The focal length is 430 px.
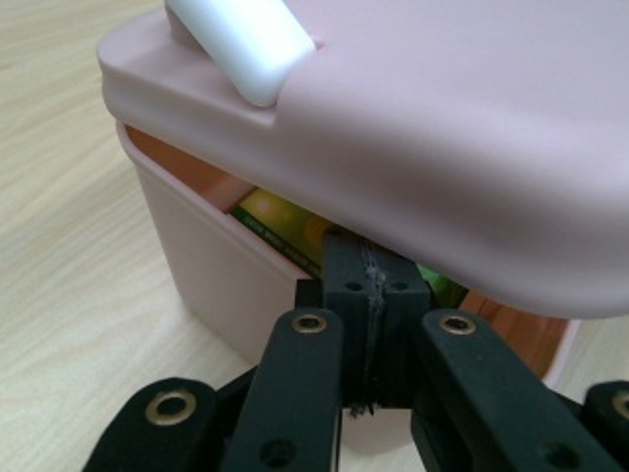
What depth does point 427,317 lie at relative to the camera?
76mm

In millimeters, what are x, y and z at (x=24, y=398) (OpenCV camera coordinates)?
(-139, 78, 203)

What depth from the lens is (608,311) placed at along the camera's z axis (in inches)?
3.01

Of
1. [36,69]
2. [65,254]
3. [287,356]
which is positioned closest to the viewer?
[287,356]

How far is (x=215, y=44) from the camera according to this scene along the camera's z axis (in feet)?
0.30

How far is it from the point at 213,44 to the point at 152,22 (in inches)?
3.25

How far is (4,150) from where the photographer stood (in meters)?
0.28

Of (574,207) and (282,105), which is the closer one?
(574,207)

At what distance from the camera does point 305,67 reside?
90 millimetres

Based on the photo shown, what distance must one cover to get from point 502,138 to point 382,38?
0.04 meters

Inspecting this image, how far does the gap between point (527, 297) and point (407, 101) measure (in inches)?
1.68

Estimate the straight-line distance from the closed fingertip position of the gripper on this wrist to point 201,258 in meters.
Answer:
0.08

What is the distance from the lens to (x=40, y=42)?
0.35 meters

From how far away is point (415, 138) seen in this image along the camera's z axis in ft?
0.25

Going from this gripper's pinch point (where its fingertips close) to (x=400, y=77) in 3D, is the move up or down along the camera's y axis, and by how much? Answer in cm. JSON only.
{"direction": "up", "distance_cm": 3.8}

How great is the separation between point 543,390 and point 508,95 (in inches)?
2.02

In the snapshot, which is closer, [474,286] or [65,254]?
[474,286]

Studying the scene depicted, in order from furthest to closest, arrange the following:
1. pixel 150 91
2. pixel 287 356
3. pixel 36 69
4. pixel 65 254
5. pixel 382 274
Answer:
pixel 36 69
pixel 65 254
pixel 150 91
pixel 382 274
pixel 287 356

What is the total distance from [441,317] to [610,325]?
0.25m

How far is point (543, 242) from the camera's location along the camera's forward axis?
0.236ft

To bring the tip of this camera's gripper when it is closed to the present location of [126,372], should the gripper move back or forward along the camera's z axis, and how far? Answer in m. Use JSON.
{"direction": "forward", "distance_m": 0.103}

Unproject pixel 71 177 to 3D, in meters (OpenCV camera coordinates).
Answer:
(-0.158, -0.038, 0.278)

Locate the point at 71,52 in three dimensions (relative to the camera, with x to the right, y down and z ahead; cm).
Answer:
(-19.9, -15.1, 34.7)

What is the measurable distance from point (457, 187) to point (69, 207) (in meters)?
0.26

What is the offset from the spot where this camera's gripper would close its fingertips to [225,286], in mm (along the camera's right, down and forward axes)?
(-48, 14, 62)

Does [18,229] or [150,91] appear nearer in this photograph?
[150,91]

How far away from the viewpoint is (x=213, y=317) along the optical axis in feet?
0.70
